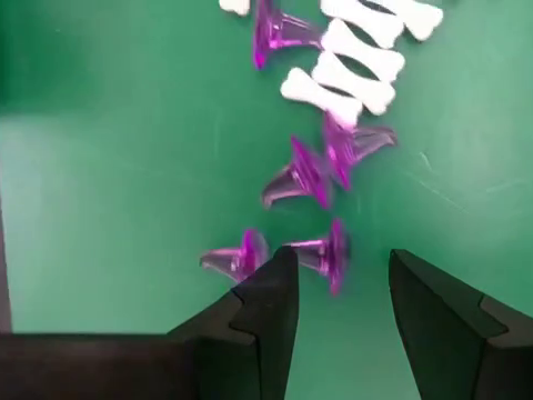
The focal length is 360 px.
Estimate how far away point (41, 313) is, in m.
0.126
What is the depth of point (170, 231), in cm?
12.0
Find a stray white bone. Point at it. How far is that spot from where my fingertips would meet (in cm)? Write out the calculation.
Where the fingertips would meet: pixel (344, 263), depth ~ 10.9 cm
Stray white bone: pixel (383, 61), depth ~ 10.6 cm
Ahead = object depth - fingertip depth = 10.6 - 10.9 = -0.3 cm
Right of the fingertips ~ 1.1 cm
Down from the fingertips ~ -6.0 cm
Distance = sqrt(ahead**2 + right**2 + down**2) = sqrt((-0.3)**2 + 1.1**2 + (-6.0)**2) = 6.1 cm
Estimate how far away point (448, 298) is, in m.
0.071
